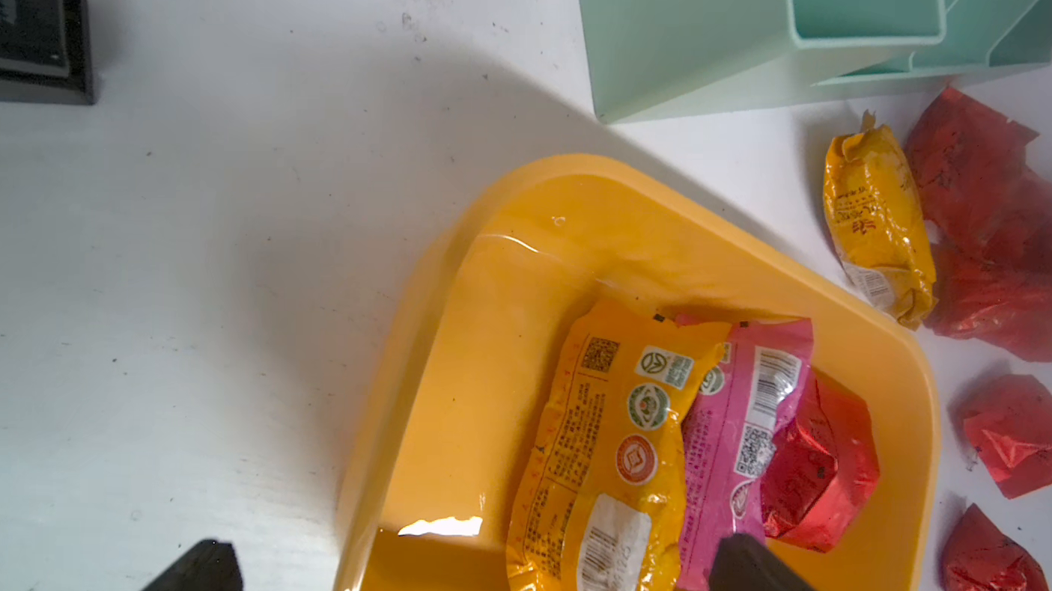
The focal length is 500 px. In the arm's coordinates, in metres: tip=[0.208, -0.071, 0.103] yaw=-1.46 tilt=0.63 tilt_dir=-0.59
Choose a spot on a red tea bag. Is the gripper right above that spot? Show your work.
Red tea bag: at (819, 482)
Going straight down, the gripper lands at: (369, 427)
Error right in the picture ≈ 0.172 m
Error up in the picture ≈ -0.029 m
Picture right, in the arm's axes = (cos(yaw), sin(yaw)) = (cos(-1.46), sin(-1.46)) = (0.111, -0.994)
Picture up, in the arm's axes = (-sin(yaw), cos(yaw)) = (0.994, 0.111)
Move = error right × picture right + error up × picture up = 0.172 × (0.111, -0.994) + (-0.029) × (0.994, 0.111) = (-0.010, -0.174) m
Goal = tip + move = (0.208, -0.071) + (-0.010, -0.174) = (0.198, -0.245) m
Distance to move = √((-0.010)² + (-0.174)²) = 0.174 m
Lined up (within 0.02 m)? 0.174 ≥ 0.02, so no
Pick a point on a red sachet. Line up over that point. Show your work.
Red sachet: at (993, 578)
Going straight down, the gripper lands at: (369, 427)
Error right in the picture ≈ 0.381 m
Error up in the picture ≈ -0.128 m
Picture right, in the arm's axes = (cos(yaw), sin(yaw)) = (cos(-1.46), sin(-1.46)) = (0.111, -0.994)
Picture up, in the arm's axes = (-sin(yaw), cos(yaw)) = (0.994, 0.111)
Move = error right × picture right + error up × picture up = 0.381 × (0.111, -0.994) + (-0.128) × (0.994, 0.111) = (-0.085, -0.393) m
Goal = tip + move = (0.208, -0.071) + (-0.085, -0.393) = (0.123, -0.464) m
Distance to move = √((-0.085)² + (-0.393)²) = 0.402 m
Already lined up (within 0.02 m)? 0.402 ≥ 0.02, so no
